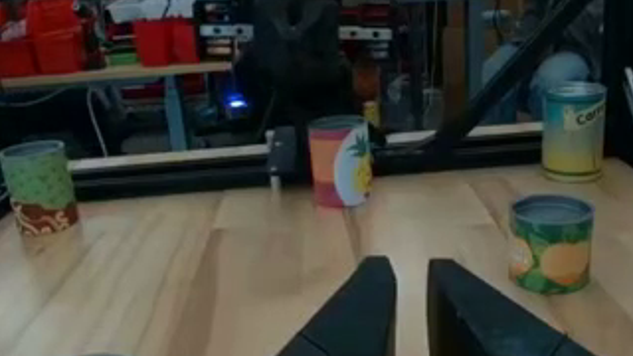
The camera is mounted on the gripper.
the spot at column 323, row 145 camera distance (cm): 68
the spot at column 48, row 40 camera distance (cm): 221
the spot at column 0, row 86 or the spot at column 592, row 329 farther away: spot at column 0, row 86
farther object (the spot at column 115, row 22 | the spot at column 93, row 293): spot at column 115, row 22
